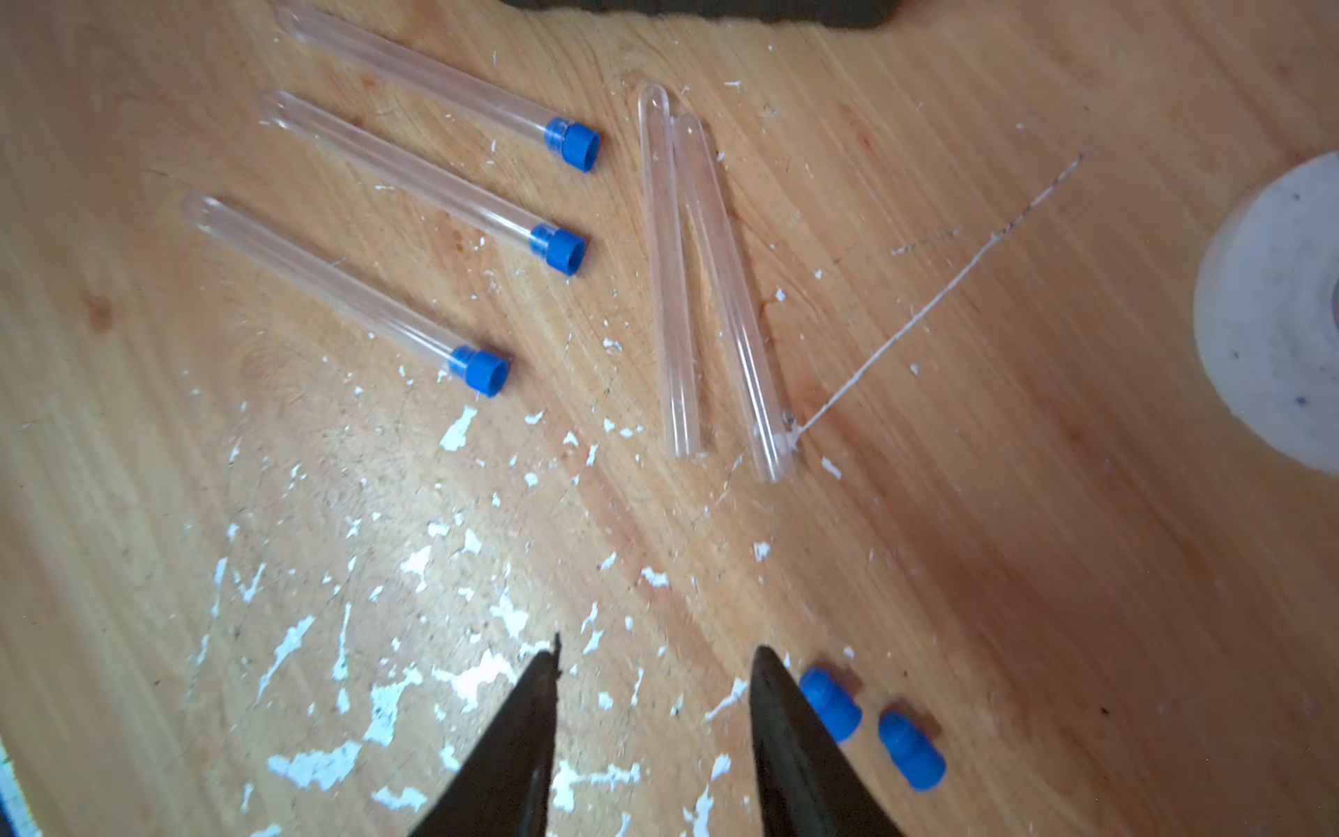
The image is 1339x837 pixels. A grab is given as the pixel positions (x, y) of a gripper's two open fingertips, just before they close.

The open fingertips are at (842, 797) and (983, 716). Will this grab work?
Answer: Yes

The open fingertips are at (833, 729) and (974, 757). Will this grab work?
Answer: No

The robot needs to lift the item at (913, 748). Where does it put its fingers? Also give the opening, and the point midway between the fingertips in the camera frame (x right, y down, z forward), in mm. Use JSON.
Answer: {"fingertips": [[867, 777], [934, 704]], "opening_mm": 37, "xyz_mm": [96, 121, 183]}

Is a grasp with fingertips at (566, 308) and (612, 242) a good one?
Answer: No

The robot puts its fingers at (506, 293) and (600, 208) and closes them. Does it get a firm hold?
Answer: Yes

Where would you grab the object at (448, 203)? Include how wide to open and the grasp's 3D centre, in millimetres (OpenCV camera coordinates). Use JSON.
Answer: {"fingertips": [[457, 249], [497, 172]], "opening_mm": 37, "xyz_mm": [-79, -82, 210]}

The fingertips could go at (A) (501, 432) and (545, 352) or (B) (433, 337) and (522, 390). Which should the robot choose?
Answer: B

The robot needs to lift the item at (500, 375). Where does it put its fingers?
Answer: [[452, 405], [495, 325]]

